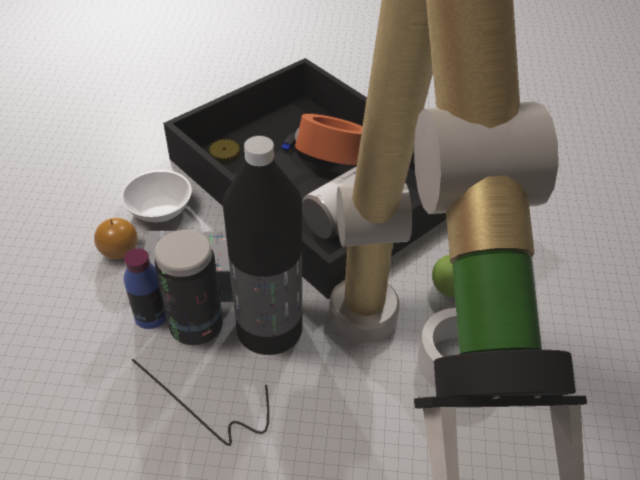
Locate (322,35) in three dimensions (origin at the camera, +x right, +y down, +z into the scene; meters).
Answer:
(0.005, -0.424, 1.488)

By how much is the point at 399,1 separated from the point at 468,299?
237 millimetres

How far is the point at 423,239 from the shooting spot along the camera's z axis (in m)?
1.082

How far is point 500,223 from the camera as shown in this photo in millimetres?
448

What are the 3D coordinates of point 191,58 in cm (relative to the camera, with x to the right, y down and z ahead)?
(-25.4, -35.9, 142.0)

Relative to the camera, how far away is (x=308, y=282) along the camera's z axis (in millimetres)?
1019

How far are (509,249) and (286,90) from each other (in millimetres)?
902

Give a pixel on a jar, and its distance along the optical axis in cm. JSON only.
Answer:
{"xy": [189, 286], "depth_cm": 85.1}

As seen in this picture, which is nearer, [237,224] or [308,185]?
[237,224]

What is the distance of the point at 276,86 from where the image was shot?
1266 millimetres

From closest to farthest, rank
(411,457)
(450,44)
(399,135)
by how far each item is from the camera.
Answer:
1. (450,44)
2. (399,135)
3. (411,457)

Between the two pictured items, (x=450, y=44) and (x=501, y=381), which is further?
(x=450, y=44)

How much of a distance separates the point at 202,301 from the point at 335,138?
0.333 meters

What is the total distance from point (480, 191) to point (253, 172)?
1.115 feet

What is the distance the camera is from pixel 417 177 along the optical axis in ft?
1.685

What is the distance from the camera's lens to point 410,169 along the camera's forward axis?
1.190 metres

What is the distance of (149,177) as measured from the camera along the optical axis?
1128 millimetres

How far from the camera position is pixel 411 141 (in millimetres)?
690
